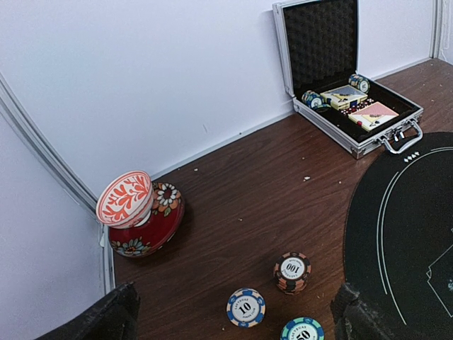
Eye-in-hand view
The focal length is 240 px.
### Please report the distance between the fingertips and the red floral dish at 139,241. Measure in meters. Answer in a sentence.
The gap from the gripper tips to the red floral dish at 139,241 is around 0.329 m.

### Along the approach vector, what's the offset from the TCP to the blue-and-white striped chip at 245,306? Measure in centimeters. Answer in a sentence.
The along-axis distance from the fingertips to the blue-and-white striped chip at 245,306 works out to 8.3 cm.

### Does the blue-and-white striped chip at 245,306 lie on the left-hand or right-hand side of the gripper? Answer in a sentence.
With respect to the fingers, the blue-and-white striped chip at 245,306 is located on the right.

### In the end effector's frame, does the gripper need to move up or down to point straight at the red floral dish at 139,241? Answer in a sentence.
For pointing at the red floral dish at 139,241, the required vertical shift in the end effector's frame is down.

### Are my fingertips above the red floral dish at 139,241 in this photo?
No.

